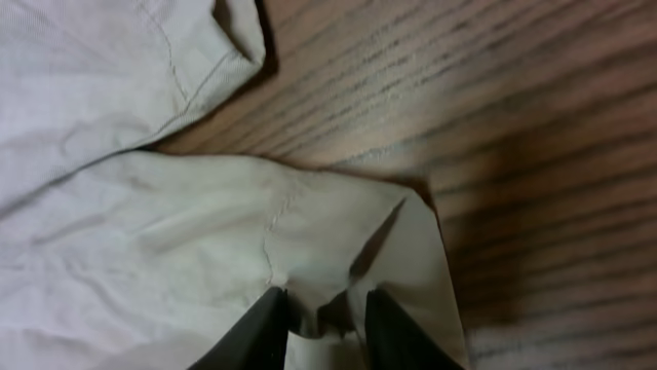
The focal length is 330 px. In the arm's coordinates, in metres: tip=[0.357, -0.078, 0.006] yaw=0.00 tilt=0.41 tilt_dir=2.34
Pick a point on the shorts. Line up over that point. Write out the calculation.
Shorts: pixel (134, 236)
Spot straight below the gripper: (333, 293)
Error right in the image ≈ -0.082 m
Error up in the image ≈ 0.009 m
Image right, in the arm's axes = (cos(yaw), sin(yaw)) = (cos(0.00), sin(0.00)) = (1.000, 0.000)
Image up, in the arm's axes = (-sin(yaw), cos(yaw)) = (0.000, 1.000)
Move = error right × image right + error up × image up = -0.082 × (1.000, 0.000) + 0.009 × (0.000, 1.000) = (-0.082, 0.009) m
Target = tip + move = (0.357, -0.078) + (-0.082, 0.009) = (0.275, -0.069) m
Distance to move = √((-0.082)² + 0.009²) = 0.082 m
Already lined up (within 0.02 m)? 0.082 ≥ 0.02, so no
